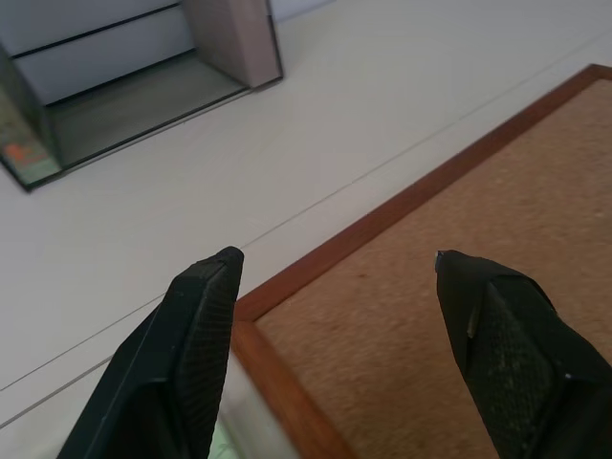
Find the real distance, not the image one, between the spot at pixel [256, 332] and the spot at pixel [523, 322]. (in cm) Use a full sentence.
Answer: Measured in 3D, the distance from the spot at pixel [256, 332] to the spot at pixel [523, 322] is 16.2 centimeters.
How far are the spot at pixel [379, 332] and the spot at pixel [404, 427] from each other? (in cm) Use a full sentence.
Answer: Measured in 3D, the distance from the spot at pixel [379, 332] to the spot at pixel [404, 427] is 4.6 centimeters.
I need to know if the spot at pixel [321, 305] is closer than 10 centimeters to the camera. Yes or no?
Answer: no
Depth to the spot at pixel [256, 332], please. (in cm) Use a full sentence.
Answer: Measured from the camera, the spot at pixel [256, 332] is 20.6 centimeters away.
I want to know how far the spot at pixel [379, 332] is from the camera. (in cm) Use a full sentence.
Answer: In this image, the depth of the spot at pixel [379, 332] is roughly 18.9 centimeters.
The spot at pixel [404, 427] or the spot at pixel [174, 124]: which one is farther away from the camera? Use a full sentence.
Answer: Of the spot at pixel [404, 427] and the spot at pixel [174, 124], the more distant from the viewpoint is the spot at pixel [174, 124].
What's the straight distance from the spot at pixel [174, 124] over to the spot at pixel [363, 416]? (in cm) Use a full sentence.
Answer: A straight line from the spot at pixel [174, 124] to the spot at pixel [363, 416] would be 36.4 centimeters long.
